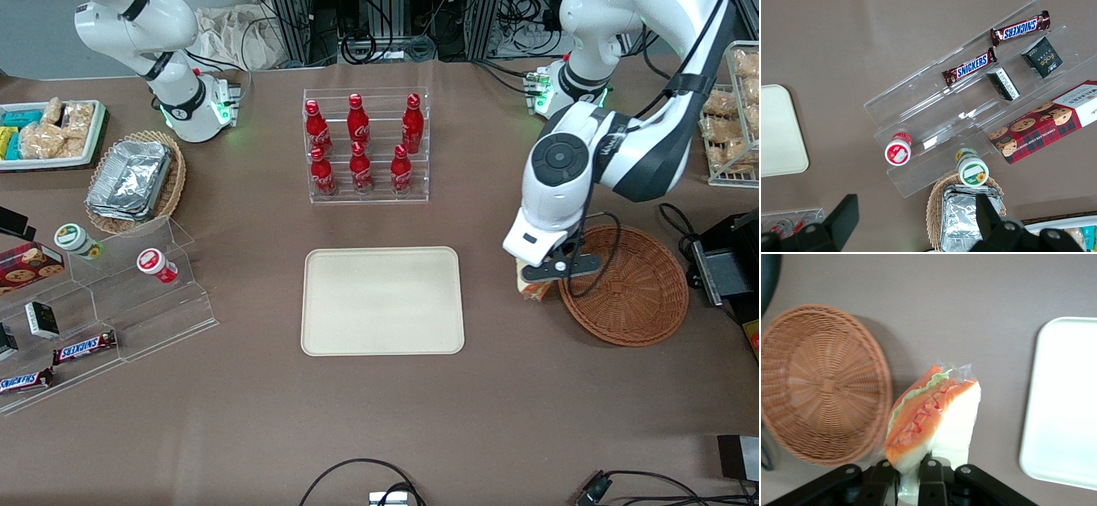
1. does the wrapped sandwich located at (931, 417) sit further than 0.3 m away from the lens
No.
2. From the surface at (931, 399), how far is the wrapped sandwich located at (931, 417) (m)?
0.018 m.
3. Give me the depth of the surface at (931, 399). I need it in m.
0.152 m.
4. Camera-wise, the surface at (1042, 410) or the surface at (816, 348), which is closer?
The surface at (1042, 410).
